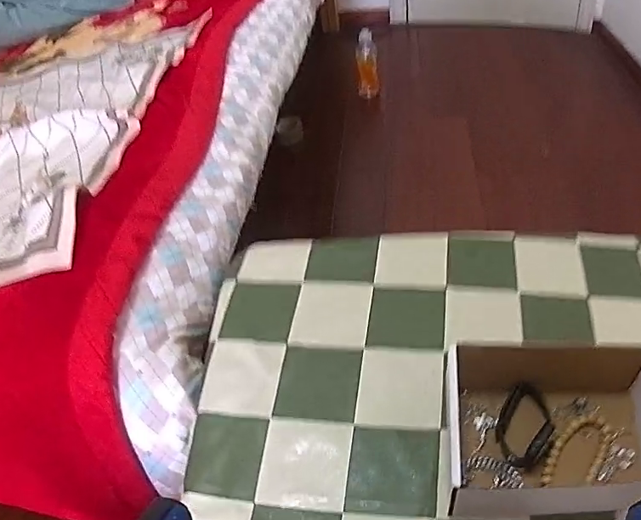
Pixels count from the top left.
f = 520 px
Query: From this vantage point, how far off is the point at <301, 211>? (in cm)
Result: Its depth is about 129.6 cm.
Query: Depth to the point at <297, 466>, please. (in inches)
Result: The depth is 15.9 in.
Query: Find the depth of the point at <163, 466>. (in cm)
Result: That's 48.7 cm.
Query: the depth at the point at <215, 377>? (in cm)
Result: It's roughly 47.6 cm from the lens.
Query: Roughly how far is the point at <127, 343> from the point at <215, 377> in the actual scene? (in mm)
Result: Looks like 97 mm.
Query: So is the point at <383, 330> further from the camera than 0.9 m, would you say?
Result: no
